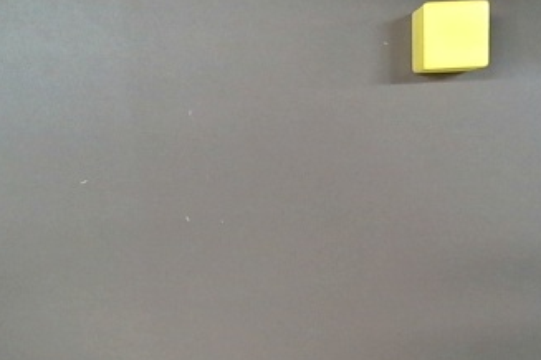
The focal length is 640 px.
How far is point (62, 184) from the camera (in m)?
0.561
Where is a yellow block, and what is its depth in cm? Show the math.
Position in the image: (449, 28)
Edges: (412, 37), (488, 37)
Size in the image = 488 - 412 = 76 px
Real size: about 5.7 cm
Distance from the camera = focal length * real size / size in the image = 640 * 5.7 / 76 = 48.0 cm
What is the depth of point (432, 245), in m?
0.568
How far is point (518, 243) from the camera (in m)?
0.566
